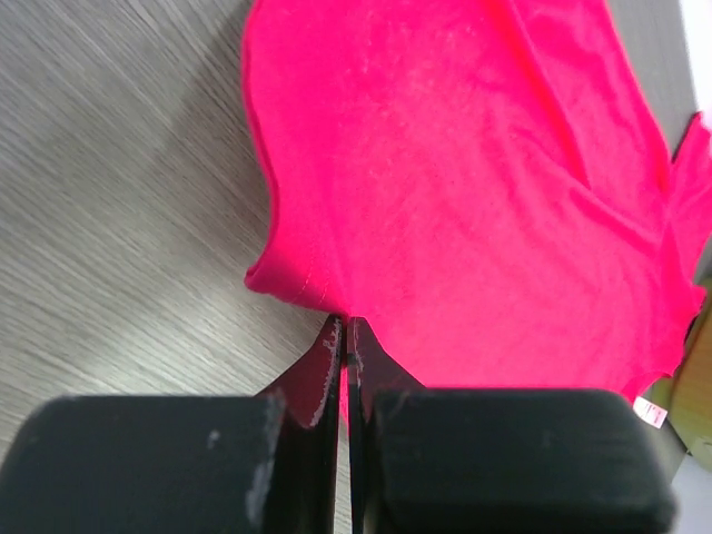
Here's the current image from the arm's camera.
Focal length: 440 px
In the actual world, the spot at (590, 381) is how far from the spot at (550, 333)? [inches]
They're about 4.4 in apart.
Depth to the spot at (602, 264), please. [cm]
Looks like 45.4 cm.
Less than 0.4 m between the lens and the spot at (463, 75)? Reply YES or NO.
YES
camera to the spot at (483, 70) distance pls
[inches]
11.8 in from the camera.
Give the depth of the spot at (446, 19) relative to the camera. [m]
The depth is 0.275 m.
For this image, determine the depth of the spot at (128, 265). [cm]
Around 20.2 cm.
